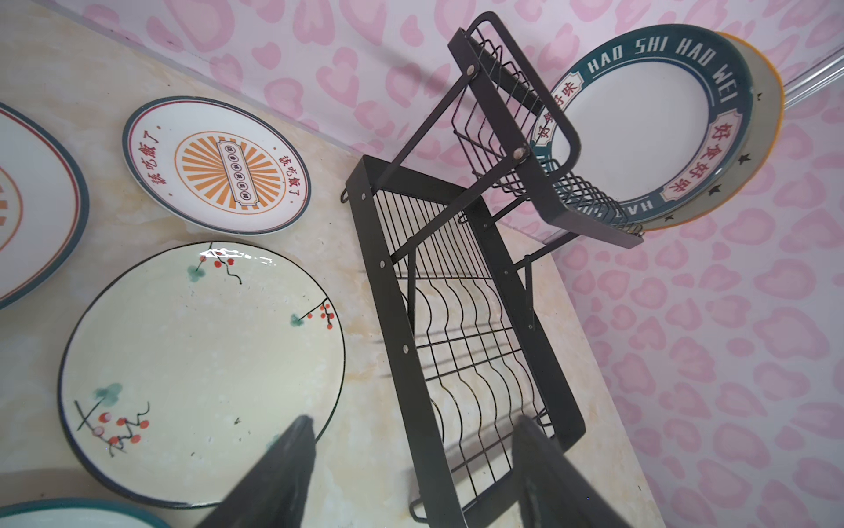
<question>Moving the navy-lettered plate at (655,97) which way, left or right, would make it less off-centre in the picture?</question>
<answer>left</answer>
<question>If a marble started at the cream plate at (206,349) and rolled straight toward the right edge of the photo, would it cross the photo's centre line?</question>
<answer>yes</answer>
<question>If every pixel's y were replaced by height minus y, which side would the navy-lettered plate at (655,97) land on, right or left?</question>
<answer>right</answer>
